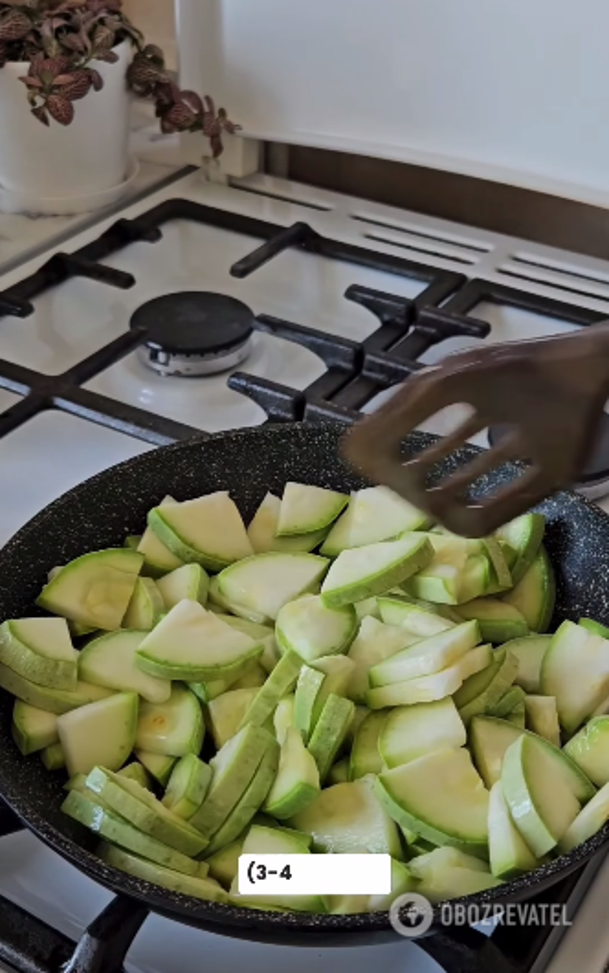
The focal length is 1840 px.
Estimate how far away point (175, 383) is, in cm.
109.3
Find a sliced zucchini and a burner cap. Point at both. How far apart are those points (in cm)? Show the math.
Sliced zucchini: at (123, 832), depth ≈ 74.5 cm
Burner cap: at (195, 332), depth ≈ 110.5 cm
Difference across the image ≈ 23.3 cm
Depth difference = 110.5 − 74.5 = 36.0 cm
Straight-line distance = √(difference across the image² + depth difference²) = √(23.3² + 36.0²) = 42.9 cm
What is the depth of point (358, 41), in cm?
123.5
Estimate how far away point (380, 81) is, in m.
1.25
